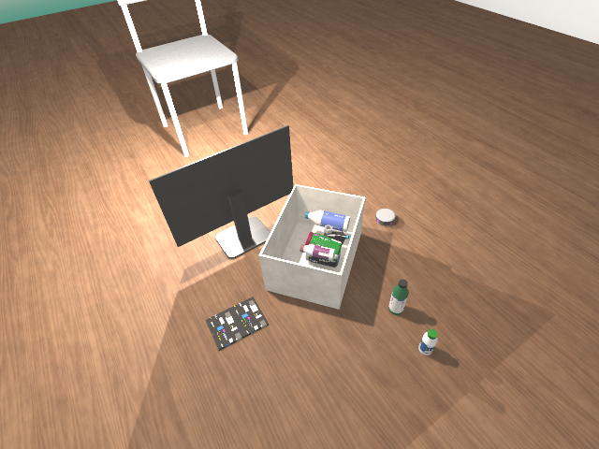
What's the spatial distance between the bottle near x=329, y=220 and the can near x=385, y=217? Reply in plain English.
Answer:
Just about 1.0 feet.
Find the distance between the bottle near x=329, y=220 and the camera. Reply in plain English.
Answer:
Its depth is about 5.0 feet.
Farther one, the book near x=236, y=323 or the surface at x=189, y=413? Reply in plain English.
Answer:
The book near x=236, y=323, I'd say.
